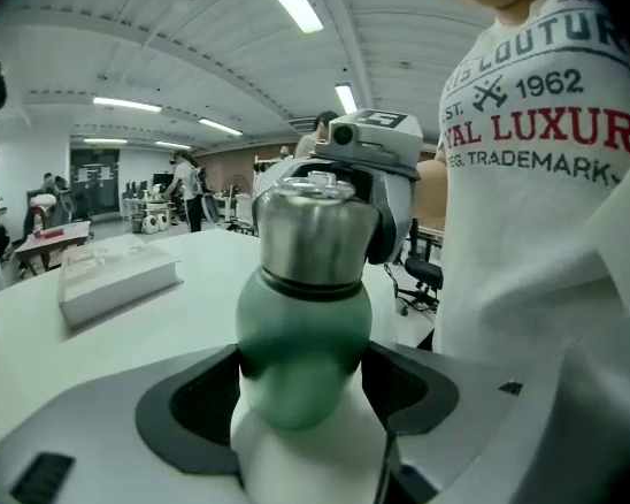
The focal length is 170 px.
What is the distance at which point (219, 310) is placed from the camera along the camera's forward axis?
0.605 feet

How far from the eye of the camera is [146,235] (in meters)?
2.867

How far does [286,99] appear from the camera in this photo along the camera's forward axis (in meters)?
2.747

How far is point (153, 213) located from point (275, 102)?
3.628 metres

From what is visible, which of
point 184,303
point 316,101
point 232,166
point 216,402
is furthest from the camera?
point 232,166

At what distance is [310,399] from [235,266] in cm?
27.9

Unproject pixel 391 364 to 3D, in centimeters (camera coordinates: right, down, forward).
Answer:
(4.0, 5.6, 7.5)

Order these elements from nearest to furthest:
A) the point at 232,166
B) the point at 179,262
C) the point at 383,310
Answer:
the point at 383,310
the point at 179,262
the point at 232,166

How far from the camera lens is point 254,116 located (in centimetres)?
336.4

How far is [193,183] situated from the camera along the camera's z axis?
6.446ft

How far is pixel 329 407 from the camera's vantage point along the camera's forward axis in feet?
0.303

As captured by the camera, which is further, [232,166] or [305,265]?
[232,166]

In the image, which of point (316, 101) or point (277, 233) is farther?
point (316, 101)

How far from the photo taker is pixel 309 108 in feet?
10.096

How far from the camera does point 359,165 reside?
0.460 feet

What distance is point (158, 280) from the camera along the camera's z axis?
0.612ft

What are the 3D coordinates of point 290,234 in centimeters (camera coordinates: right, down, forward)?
(-1.0, -0.7, 6.7)

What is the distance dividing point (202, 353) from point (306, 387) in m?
0.061

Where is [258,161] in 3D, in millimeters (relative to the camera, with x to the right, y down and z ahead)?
(-1506, -2476, 4292)

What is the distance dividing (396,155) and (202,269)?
0.323 m

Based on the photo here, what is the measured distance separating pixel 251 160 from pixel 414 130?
528.6 cm

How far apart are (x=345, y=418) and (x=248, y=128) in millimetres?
5532
